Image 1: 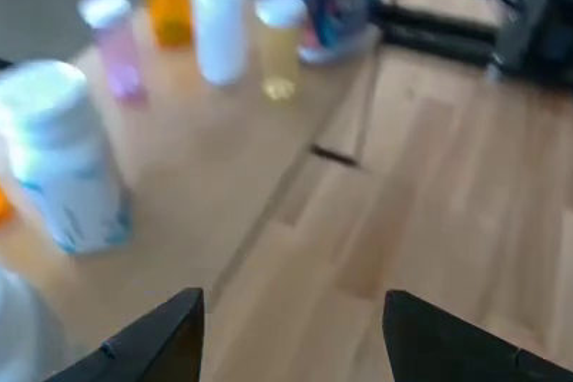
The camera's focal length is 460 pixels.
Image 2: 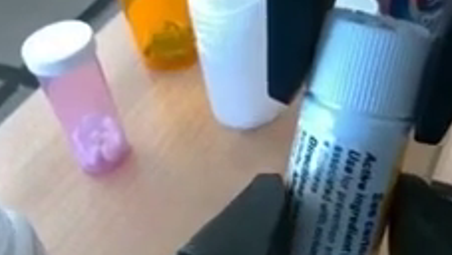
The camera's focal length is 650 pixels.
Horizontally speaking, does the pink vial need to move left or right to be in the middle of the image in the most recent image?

right

